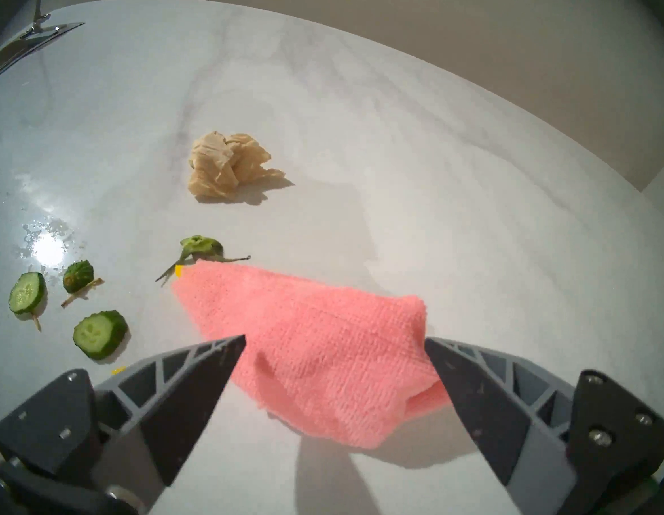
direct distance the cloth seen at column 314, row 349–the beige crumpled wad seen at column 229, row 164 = 17 cm
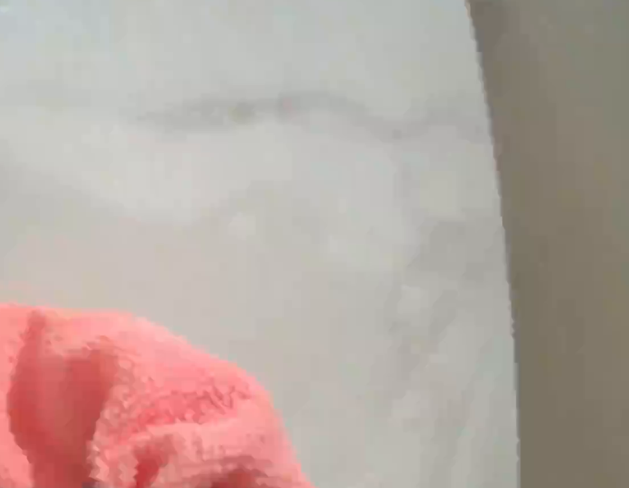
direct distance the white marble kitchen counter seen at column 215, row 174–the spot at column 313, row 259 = 9 cm
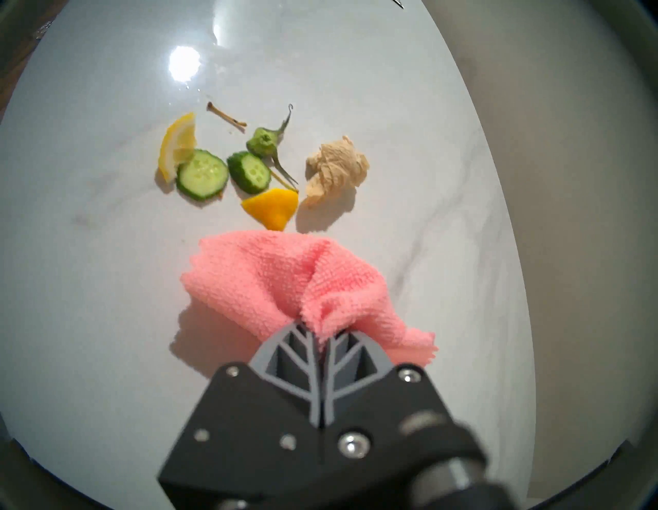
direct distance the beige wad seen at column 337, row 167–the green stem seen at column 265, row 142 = 5 cm
